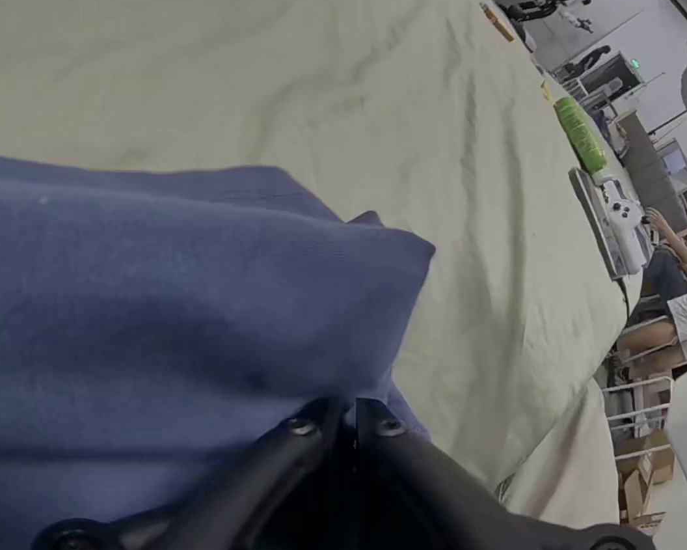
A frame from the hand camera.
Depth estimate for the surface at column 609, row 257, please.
39.0 cm
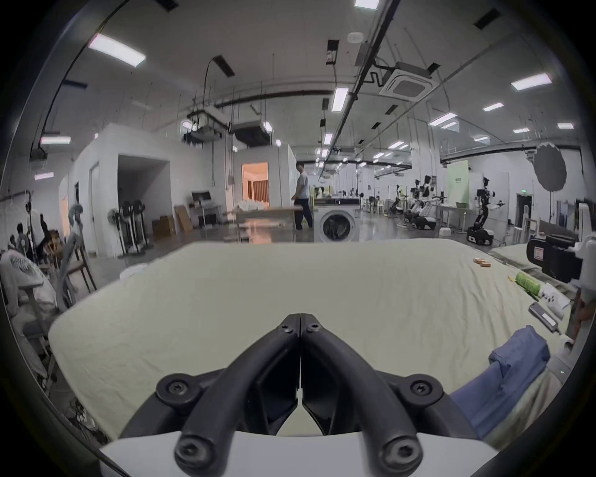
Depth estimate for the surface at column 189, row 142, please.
502.4 cm
